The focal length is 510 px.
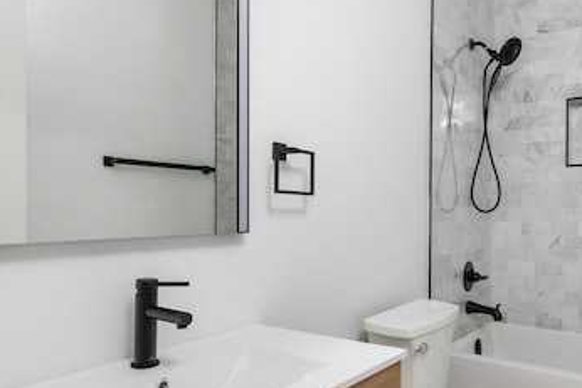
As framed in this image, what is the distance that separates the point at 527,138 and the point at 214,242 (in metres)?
2.04

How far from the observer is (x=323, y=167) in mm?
1700

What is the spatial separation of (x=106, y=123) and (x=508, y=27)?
242 centimetres

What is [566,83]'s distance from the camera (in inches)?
100

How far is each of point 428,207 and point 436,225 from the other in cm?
11

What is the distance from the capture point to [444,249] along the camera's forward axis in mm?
2348

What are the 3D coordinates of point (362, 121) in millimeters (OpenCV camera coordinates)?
(273, -267, 1879)

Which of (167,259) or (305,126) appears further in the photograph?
(305,126)

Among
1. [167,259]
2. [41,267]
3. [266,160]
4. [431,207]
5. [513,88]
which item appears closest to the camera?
[41,267]

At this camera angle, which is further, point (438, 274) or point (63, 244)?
point (438, 274)

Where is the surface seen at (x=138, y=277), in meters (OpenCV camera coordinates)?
(-0.33, 0.19, 1.21)

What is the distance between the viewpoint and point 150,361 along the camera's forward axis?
1.13m

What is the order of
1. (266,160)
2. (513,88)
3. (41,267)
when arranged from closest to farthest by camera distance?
(41,267)
(266,160)
(513,88)

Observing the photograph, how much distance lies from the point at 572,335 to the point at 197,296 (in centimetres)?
209

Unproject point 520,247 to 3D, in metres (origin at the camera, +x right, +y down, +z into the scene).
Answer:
(1.29, 0.30, 2.66)

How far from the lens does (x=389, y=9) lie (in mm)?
2047

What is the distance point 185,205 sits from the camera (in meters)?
1.30

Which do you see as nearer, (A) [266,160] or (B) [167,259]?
(B) [167,259]

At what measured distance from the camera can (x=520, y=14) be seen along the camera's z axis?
2741 mm

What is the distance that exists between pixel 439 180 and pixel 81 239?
168 cm

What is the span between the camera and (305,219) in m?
1.62

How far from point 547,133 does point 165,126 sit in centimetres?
215

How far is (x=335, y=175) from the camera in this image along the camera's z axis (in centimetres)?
175
